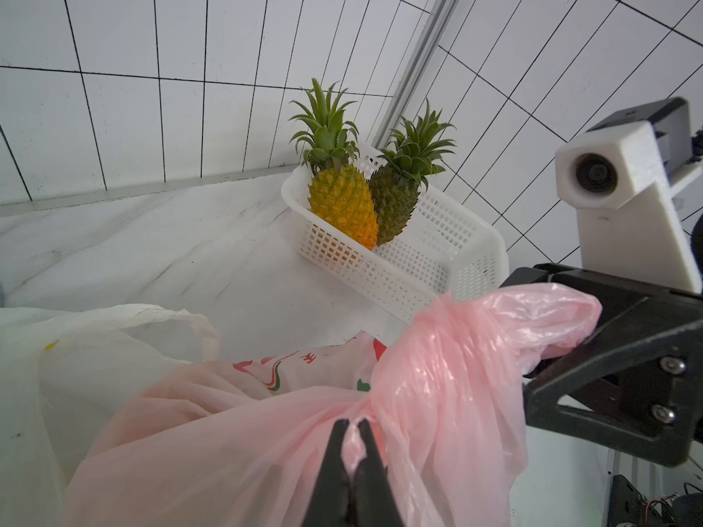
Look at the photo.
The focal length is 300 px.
Input: is the point at [119, 132] closer than 60 cm to the camera
Output: Yes
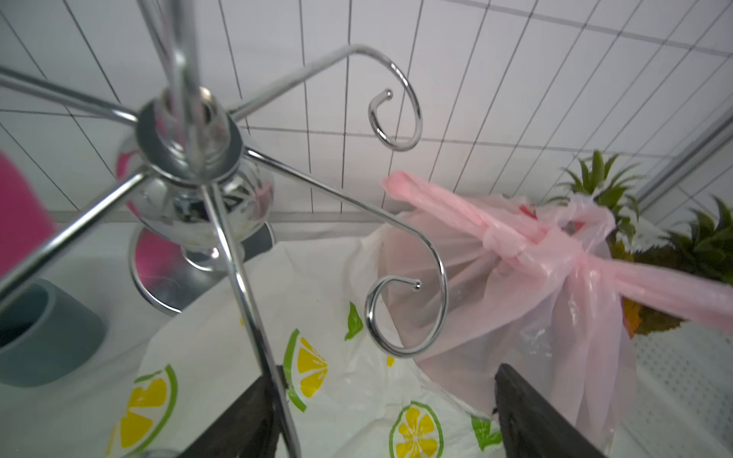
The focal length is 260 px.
Input: is the point at [289, 43] closer than 13 cm to the camera
Output: No
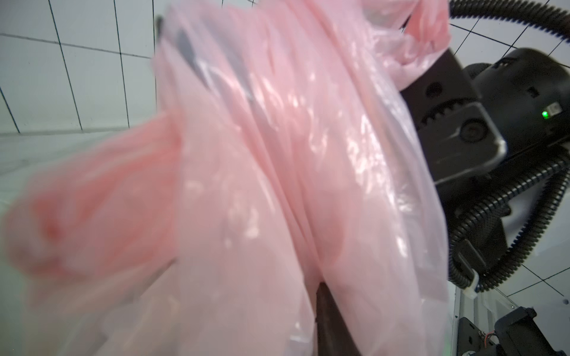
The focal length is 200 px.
Input: is the point at [138, 33] closer than 30 cm to the camera
Output: No
